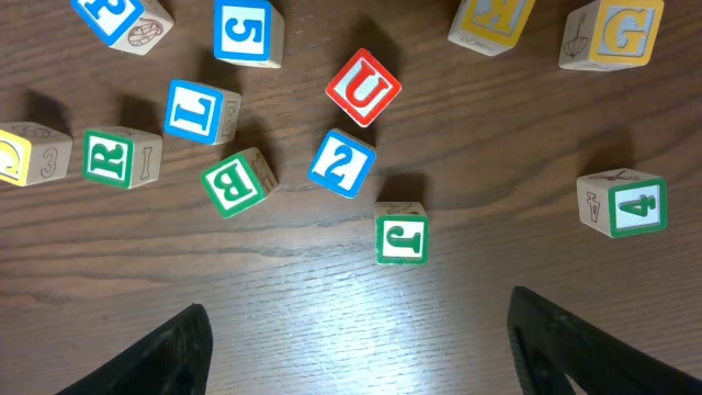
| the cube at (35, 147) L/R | left |
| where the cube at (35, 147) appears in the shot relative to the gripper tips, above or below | above |
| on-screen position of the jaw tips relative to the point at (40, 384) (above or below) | above |
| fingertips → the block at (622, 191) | 184 mm |
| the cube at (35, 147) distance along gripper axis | 127 mm |
